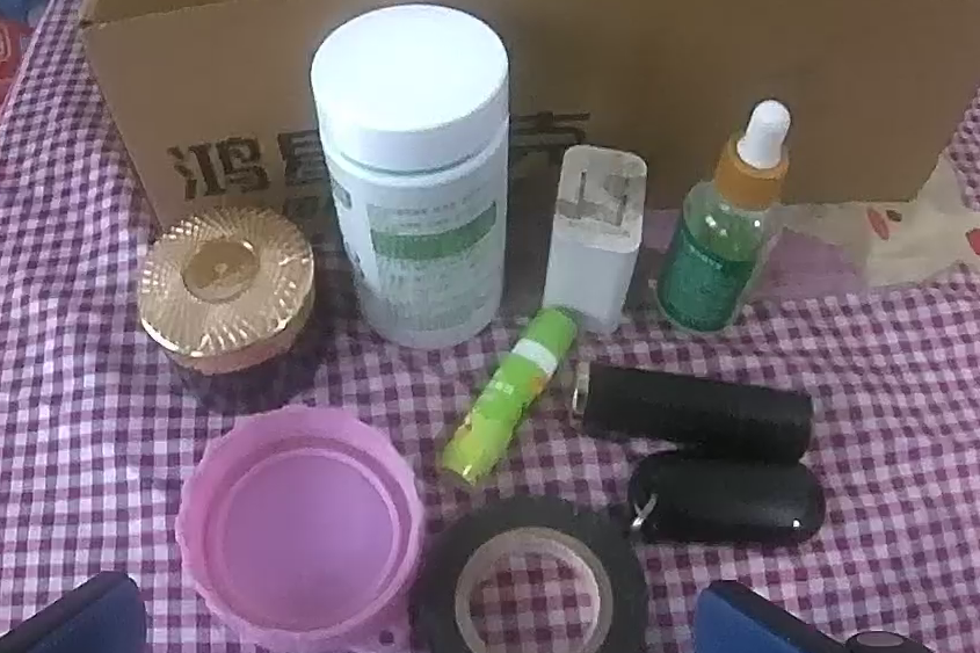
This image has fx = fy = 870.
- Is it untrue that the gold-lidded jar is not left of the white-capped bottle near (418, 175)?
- yes
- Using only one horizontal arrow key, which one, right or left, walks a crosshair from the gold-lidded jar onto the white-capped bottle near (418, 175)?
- right
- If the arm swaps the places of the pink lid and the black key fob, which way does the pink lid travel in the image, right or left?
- right
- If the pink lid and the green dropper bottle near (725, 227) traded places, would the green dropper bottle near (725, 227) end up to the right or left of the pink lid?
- left
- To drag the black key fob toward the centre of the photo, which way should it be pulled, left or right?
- left
